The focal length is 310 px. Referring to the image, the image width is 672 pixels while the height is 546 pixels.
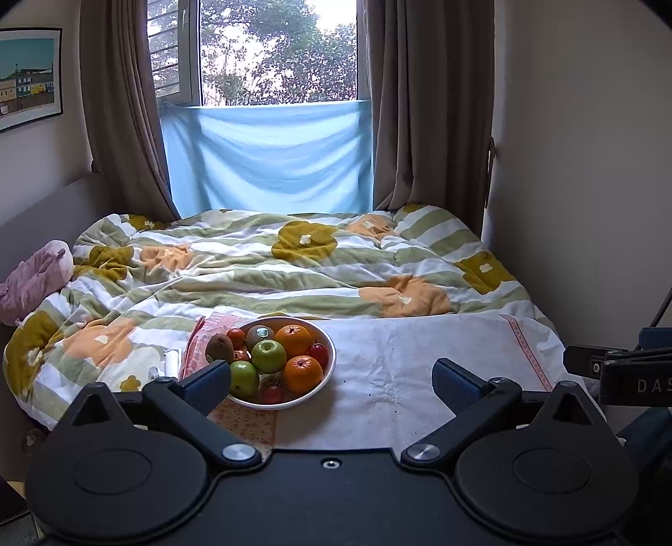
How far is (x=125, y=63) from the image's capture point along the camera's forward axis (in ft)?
3.27

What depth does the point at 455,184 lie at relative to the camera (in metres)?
1.48

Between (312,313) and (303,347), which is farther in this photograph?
(312,313)

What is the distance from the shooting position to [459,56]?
1084mm

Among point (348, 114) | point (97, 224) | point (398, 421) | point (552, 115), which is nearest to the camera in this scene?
point (398, 421)

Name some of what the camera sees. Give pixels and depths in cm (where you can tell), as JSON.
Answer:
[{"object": "pink plush", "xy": [33, 277]}, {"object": "blue cloth", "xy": [268, 160], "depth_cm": 158.3}, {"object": "pink cloth", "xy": [197, 349], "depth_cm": 52.7}, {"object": "white bowl", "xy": [327, 370], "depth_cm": 46.8}, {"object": "striped flower-print duvet", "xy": [260, 265], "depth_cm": 112.8}]

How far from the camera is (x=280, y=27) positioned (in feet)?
3.92

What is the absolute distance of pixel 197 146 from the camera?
4.920 feet

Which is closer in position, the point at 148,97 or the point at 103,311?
the point at 103,311

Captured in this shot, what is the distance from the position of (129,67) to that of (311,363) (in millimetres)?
1671

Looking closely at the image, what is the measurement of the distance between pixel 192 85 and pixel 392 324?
1634mm

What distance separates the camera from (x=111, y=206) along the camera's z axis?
1405 mm

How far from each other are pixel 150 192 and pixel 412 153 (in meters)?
1.36

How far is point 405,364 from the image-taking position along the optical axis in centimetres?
51.0

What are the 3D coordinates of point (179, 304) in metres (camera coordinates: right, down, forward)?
(-0.514, 0.043, 0.975)

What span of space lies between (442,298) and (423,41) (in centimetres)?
114.0

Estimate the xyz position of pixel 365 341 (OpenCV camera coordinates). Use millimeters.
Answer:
(62, 89, 559)

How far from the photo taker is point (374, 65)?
114.9 cm
